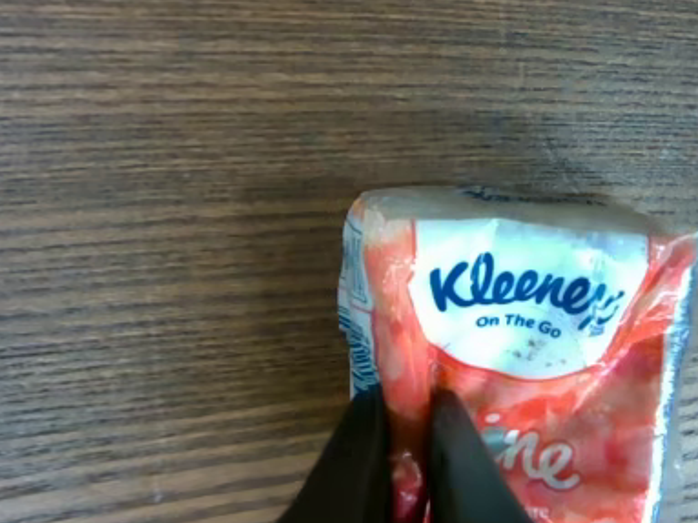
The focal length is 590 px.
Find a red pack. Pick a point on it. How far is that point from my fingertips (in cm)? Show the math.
Where the fingertips would meet: pixel (404, 420), depth ≈ 9.5 cm
Red pack: pixel (514, 296), depth ≈ 8.5 cm
Ahead = object depth - fingertip depth = 8.5 - 9.5 = -1.0 cm
Right of the fingertips ≈ 1.6 cm
Down from the fingertips ≈ -2.1 cm
Total distance = sqrt(ahead^2 + right^2 + down^2) = sqrt((-1.0)^2 + 1.6^2 + (-2.1)^2) = 2.8 cm
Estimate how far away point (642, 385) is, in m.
0.096
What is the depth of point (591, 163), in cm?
11.1
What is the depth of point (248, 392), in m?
0.102
